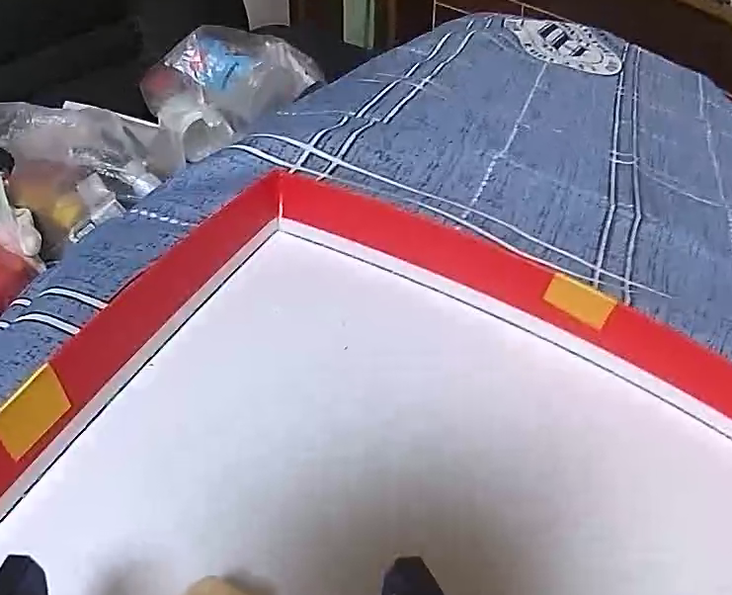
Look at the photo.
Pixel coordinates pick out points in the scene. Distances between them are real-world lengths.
1. How far is point <77, 262> away from point <411, 546>? Use a full sentence.
Going straight from point <77, 262> to point <411, 546> covers 16.8 centimetres.
2. depth from camera for point <370, 441>
Use a full sentence.
The range from the camera to point <370, 441> is 17.6 centimetres.
3. What is the true 3D distance from point <691, 314> to point <196, 413>? Use a full sentence.
Between point <691, 314> and point <196, 413>, the distance is 22.1 centimetres.
4. If I drew a straight line from point <382, 99> to point <370, 441>, how long would it be? Use a full sentence.
The distance from point <382, 99> to point <370, 441> is 26.6 centimetres.
5. Point <382, 99> and point <77, 262>: which is further from the camera? Use a full sentence.
Given point <382, 99> and point <77, 262>, the farther one from the lens is point <382, 99>.
